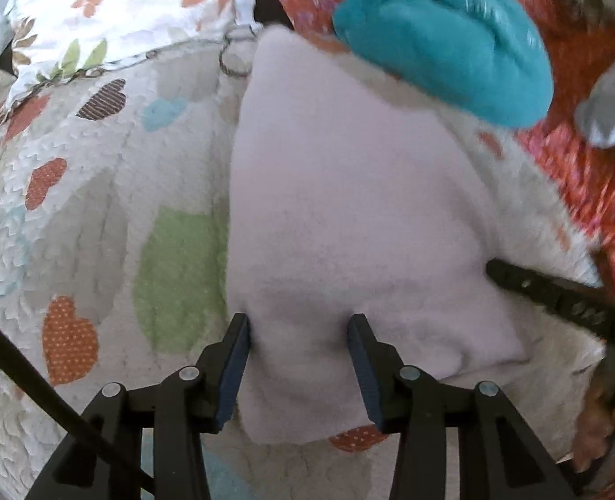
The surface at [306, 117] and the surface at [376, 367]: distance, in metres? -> ~0.156 m
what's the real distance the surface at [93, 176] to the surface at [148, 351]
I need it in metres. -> ~0.160 m
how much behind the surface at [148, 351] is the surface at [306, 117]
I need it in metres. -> ~0.039 m
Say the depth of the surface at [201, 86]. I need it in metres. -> ~0.235 m
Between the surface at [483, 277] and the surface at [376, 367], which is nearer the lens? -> the surface at [376, 367]
